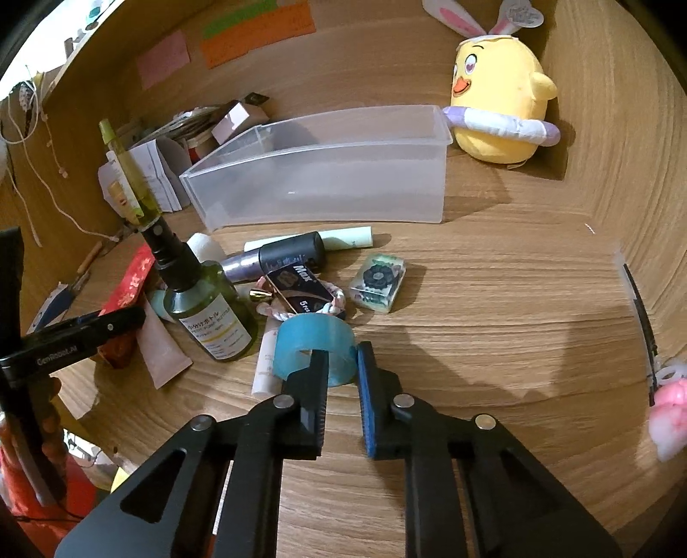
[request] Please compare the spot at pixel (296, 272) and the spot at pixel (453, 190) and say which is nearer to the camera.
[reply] The spot at pixel (296, 272)
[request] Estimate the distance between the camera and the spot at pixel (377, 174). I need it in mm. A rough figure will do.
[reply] About 188 millimetres
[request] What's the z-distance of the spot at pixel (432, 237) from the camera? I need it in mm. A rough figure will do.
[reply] About 196 millimetres
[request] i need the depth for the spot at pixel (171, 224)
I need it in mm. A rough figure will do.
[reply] About 341 millimetres
